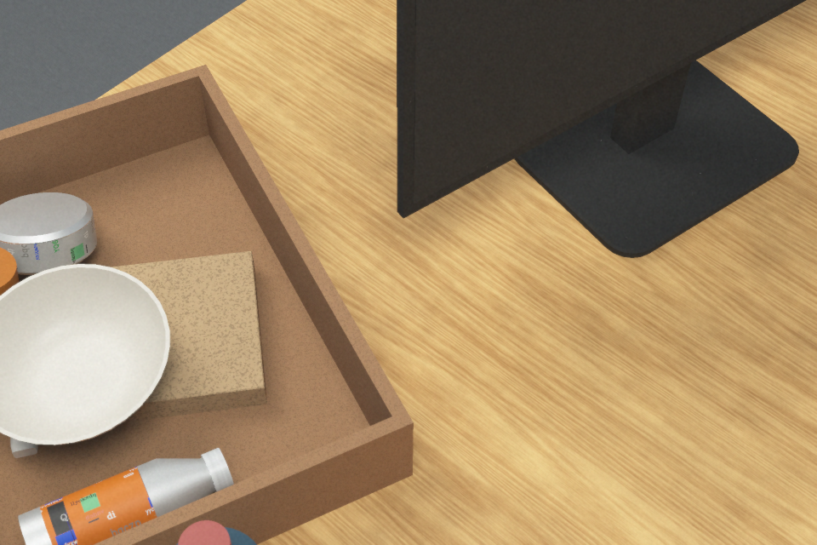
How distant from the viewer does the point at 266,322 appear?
0.952m

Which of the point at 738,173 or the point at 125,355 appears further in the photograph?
the point at 738,173

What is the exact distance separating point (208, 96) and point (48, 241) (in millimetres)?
189

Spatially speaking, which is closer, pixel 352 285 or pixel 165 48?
pixel 352 285

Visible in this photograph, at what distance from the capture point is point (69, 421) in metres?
0.861

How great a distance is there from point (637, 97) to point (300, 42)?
0.345 meters

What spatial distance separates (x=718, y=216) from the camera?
102.6cm

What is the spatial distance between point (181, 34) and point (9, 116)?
346 millimetres

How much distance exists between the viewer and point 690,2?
928mm

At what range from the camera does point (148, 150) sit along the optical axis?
1.058 metres

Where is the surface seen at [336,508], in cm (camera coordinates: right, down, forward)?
(-5.2, 17.0, 85.4)

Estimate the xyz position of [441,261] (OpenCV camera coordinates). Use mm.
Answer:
(27, -9, 994)

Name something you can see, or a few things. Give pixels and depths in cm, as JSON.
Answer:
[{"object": "bowl", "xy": [77, 352], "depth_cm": 89.3}, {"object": "monitor", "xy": [565, 75], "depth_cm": 89.0}]

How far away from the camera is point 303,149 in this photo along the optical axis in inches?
42.23

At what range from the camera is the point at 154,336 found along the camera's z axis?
2.877 ft

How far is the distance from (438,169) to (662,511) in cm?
29.5

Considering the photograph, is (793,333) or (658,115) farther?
(658,115)

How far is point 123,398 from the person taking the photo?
0.869 meters
